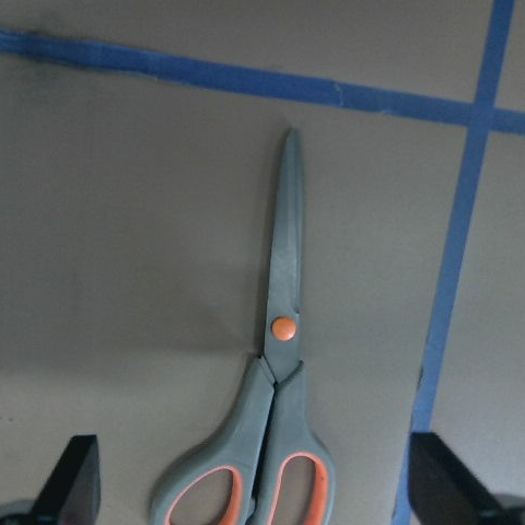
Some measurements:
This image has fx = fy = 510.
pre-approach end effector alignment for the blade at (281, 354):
1.8 centimeters right, then 1.2 centimeters up.
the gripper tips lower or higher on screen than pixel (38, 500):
Higher.
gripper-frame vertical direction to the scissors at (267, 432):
Down.
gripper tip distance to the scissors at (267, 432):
7.0 centimeters.
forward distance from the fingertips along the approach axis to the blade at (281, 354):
6.0 centimeters.
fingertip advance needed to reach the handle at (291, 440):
6.1 centimeters.
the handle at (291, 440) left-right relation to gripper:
Right.
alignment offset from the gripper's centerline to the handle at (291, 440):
2.3 centimeters right, then 2.7 centimeters down.
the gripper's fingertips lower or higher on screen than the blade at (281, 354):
Lower.
